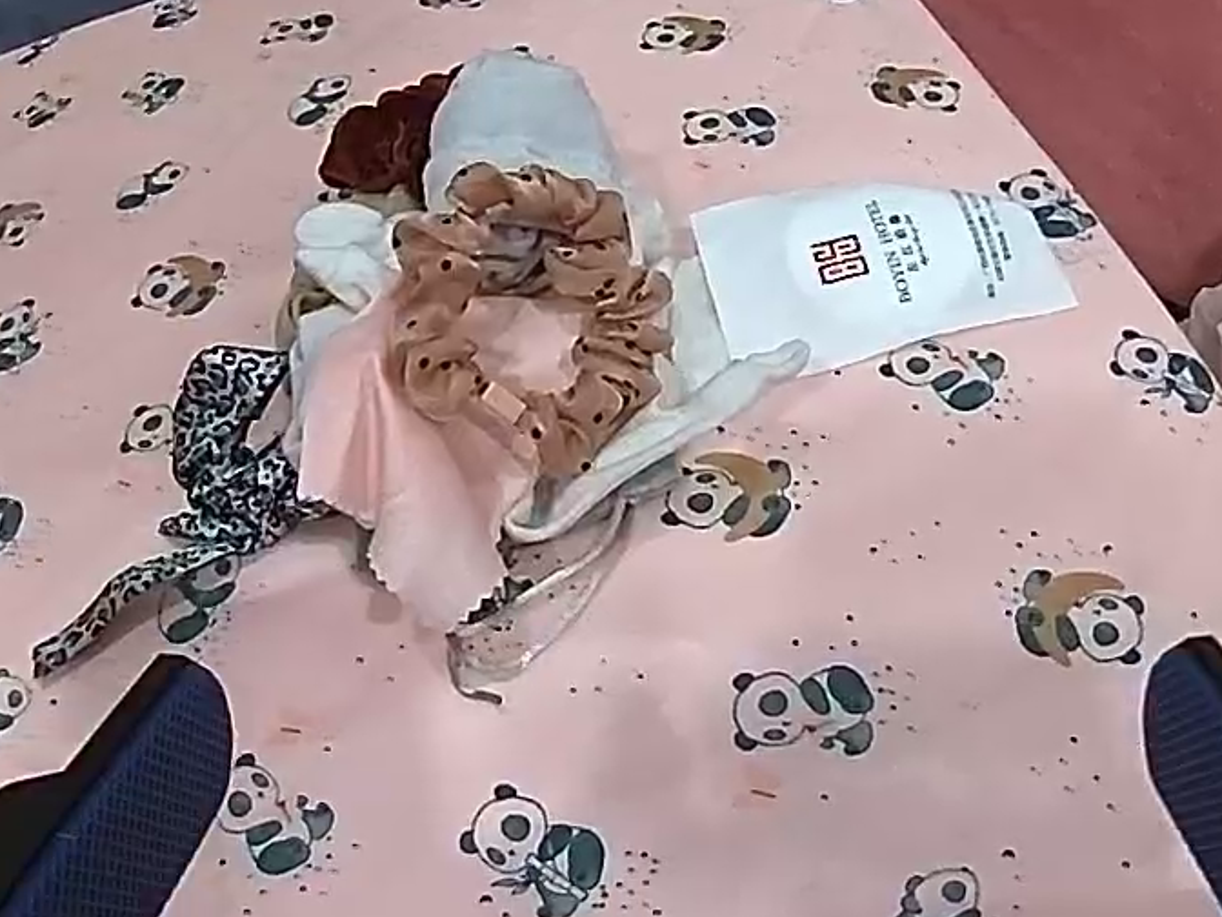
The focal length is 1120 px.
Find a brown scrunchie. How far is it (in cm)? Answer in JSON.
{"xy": [533, 326], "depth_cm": 28.0}
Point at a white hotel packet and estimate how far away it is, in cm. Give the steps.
Pixel: (877, 268)
Opposite edges: (710, 302), (1037, 226)
Size in pixels = √((1037 − 710)² + (302 − 226)²) = 336 px
Real size ≈ 10.7 cm
Depth = focal length × real size ÷ size in pixels = 1120 × 10.7 ÷ 336 = 35.7 cm
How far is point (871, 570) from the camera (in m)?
0.284
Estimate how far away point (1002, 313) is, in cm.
33.8
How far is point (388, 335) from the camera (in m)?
0.260
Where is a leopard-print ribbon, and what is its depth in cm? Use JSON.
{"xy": [226, 477], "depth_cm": 29.5}
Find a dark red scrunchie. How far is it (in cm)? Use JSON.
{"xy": [371, 139], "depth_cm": 33.2}
